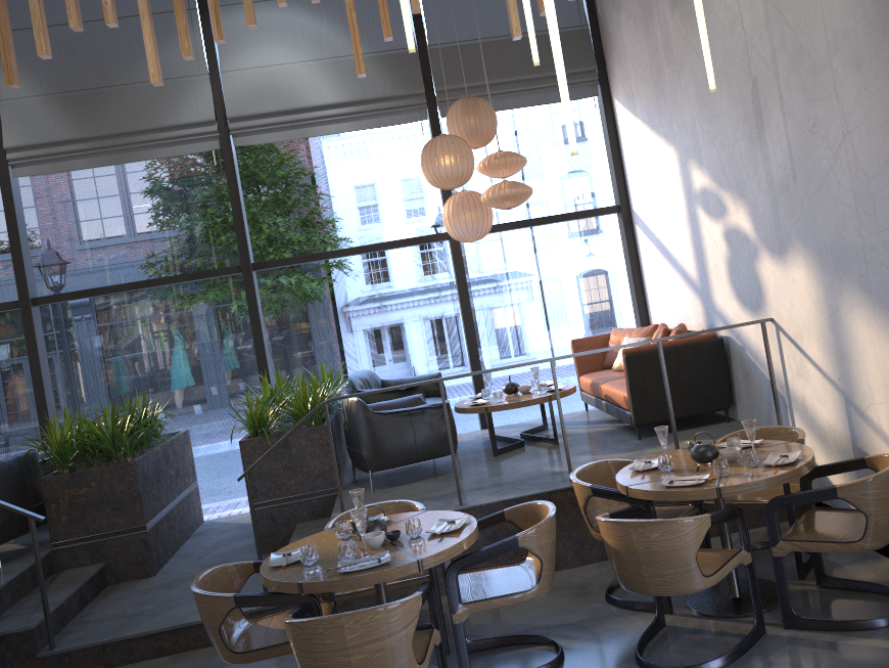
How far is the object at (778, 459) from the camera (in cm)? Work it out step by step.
Edge pixels: (761, 464), (801, 451)
Physical span ≈ 22.3 cm
Apparent span = sqrt((801 - 761)^2 + (464 - 451)^2) = 42 px
Focal length ≈ 910 px
Distance = focal length * physical span / apparent span = 910 * 22.3 / 42 = 483.2 cm
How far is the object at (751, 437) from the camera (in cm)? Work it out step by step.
Edge pixels: (754, 419), (754, 458)
Physical span ≈ 21.4 cm
Apparent span = 458 - 419 = 39 px
Distance = focal length * physical span / apparent span = 910 * 21.4 / 39 = 499.3 cm
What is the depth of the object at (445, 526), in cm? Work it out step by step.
Edge pixels: (430, 528), (468, 523)
Physical span ≈ 19.6 cm
Apparent span = sqrt((468 - 430)^2 + (528 - 523)^2) = 38 px
Distance = focal length * physical span / apparent span = 910 * 19.6 / 38 = 469.4 cm
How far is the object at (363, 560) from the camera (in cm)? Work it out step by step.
Edge pixels: (336, 569), (390, 555)
Physical span ≈ 25.7 cm
Apparent span = sqrt((390 - 336)^2 + (569 - 555)^2) = 56 px
Distance = focal length * physical span / apparent span = 910 * 25.7 / 56 = 417.6 cm
